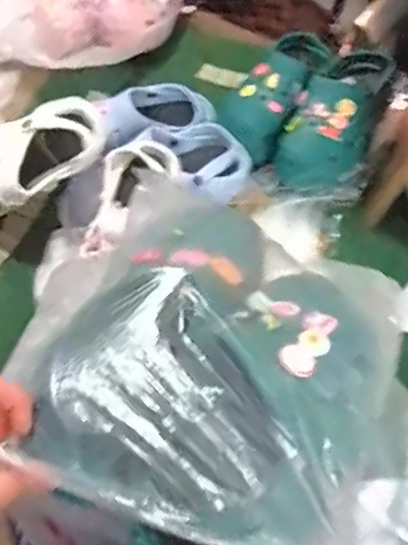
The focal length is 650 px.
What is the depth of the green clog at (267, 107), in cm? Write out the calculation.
Edges: (324, 43), (252, 165)
Real size ≈ 23.2 cm
Size in pixels = sqrt((324 - 252)^2 + (165 - 43)^2) = 142 px
Distance = focal length * real size / size in pixels = 650 * 23.2 / 142 = 106.2 cm
